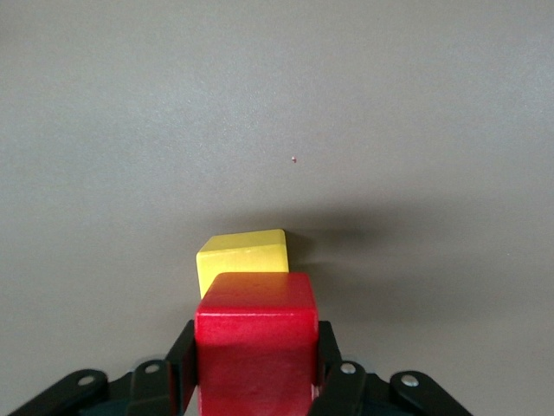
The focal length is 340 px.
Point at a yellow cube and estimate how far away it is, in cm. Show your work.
Pixel: (243, 254)
Opposite edges: (197, 270), (286, 243)
Size in the image = sqrt((286 - 197)^2 + (270 - 243)^2) = 93 px
True size ≈ 5.0 cm
Distance from the camera = focal length * true size / size in the image = 340 * 5.0 / 93 = 18.3 cm
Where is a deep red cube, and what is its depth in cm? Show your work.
Pixel: (256, 342)
Opposite edges: (196, 344), (317, 344)
Size in the image = 317 - 196 = 121 px
True size ≈ 5.0 cm
Distance from the camera = focal length * true size / size in the image = 340 * 5.0 / 121 = 14.0 cm
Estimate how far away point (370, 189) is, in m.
0.224
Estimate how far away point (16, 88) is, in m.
0.211
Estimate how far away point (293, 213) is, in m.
0.225
